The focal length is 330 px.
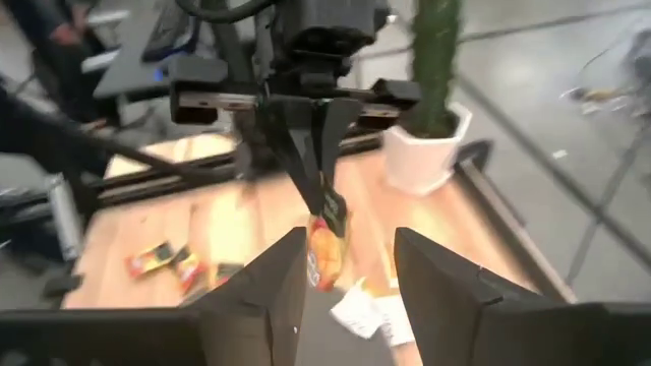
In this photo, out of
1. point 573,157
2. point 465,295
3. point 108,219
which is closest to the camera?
point 465,295

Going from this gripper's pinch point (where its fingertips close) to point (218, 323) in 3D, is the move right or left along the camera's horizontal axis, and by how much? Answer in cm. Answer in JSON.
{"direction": "left", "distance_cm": 2.2}

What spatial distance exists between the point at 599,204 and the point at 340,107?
1878 millimetres

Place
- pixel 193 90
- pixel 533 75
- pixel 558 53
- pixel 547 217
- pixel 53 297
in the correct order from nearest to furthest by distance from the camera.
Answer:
pixel 193 90
pixel 53 297
pixel 547 217
pixel 533 75
pixel 558 53

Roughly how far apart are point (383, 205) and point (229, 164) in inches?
13.34

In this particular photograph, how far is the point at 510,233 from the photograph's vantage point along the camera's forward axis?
532 mm

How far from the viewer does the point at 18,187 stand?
714 millimetres

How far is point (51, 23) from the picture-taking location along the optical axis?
145.1cm

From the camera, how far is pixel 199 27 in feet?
3.27

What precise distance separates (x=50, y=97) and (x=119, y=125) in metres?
0.31

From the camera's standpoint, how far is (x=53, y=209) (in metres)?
0.65

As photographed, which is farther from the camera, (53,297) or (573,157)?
(573,157)

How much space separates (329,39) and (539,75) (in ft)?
9.19

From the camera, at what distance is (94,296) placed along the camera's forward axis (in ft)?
1.76

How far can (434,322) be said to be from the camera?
3.03 inches

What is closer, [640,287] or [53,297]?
[53,297]

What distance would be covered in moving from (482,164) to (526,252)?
0.23 metres

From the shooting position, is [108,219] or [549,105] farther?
[549,105]

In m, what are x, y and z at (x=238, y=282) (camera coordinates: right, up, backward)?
(-0.017, -0.020, -0.067)

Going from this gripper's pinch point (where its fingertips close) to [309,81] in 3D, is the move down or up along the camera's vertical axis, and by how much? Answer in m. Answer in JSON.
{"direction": "up", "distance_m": 0.090}

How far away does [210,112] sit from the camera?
0.760ft

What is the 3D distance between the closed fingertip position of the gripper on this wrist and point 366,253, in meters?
0.45

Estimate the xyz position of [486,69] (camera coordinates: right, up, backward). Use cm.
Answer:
(126.7, 89.5, -252.2)

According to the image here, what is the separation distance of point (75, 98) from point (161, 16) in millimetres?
793

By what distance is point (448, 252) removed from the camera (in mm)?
85

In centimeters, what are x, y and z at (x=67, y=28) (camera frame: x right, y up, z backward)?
(-117.9, 72.4, -150.5)

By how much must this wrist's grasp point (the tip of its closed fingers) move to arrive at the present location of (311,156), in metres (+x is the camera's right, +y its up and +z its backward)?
(-0.018, 0.038, -0.112)
